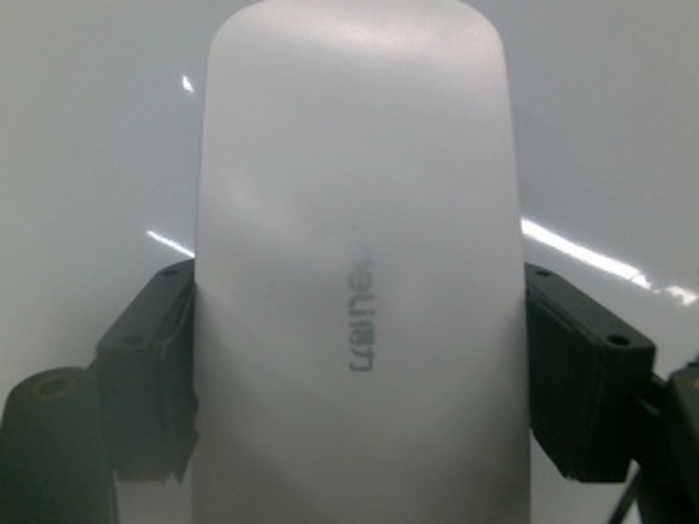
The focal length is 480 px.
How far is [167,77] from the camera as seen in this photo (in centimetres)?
16.7

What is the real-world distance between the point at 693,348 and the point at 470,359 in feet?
0.293

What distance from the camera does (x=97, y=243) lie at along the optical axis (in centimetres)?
16.1

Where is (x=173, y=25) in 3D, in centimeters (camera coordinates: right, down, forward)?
(-6.5, -8.8, 17.0)

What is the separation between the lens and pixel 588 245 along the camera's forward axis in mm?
145

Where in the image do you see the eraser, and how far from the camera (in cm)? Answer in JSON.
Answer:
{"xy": [359, 263], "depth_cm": 8.4}

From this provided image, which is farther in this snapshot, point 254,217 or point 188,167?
point 188,167

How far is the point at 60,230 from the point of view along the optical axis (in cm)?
16.4

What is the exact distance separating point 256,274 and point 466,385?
0.042m

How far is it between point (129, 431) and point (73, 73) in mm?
161

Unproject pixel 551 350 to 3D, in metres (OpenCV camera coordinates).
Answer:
(0.034, 0.015, 0.083)

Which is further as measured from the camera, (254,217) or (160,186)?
(160,186)

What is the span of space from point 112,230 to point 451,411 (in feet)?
0.437

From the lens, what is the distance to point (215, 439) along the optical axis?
0.268 ft

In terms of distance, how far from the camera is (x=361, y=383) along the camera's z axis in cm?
8.3

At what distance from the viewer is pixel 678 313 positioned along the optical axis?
139 millimetres

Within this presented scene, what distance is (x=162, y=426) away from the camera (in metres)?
0.069
